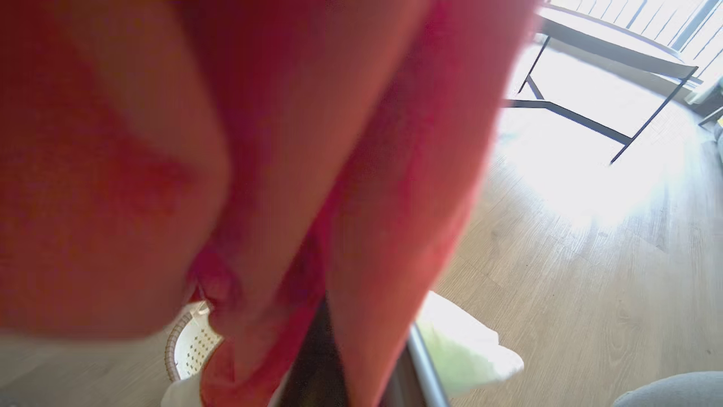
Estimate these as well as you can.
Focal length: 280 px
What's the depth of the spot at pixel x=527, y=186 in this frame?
The spot at pixel x=527, y=186 sits about 100.9 centimetres away.
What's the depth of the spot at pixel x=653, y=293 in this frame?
The spot at pixel x=653, y=293 sits about 74.7 centimetres away.
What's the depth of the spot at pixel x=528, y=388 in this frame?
The spot at pixel x=528, y=388 sits about 54.5 centimetres away.
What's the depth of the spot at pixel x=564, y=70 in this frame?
The spot at pixel x=564, y=70 sits about 201.8 centimetres away.
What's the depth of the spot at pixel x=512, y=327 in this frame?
The spot at pixel x=512, y=327 sits about 63.1 centimetres away.
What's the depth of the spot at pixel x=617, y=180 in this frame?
The spot at pixel x=617, y=180 sits about 112.3 centimetres away.
